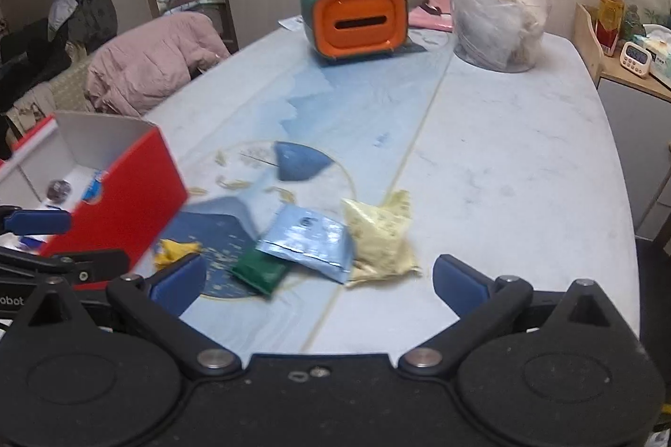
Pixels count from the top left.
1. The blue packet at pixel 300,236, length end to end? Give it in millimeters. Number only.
81
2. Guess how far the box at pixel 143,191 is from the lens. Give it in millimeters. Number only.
339
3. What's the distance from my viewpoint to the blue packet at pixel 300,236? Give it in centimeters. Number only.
31.9
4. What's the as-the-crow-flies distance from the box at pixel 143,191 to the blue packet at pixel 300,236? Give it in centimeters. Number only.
17.5
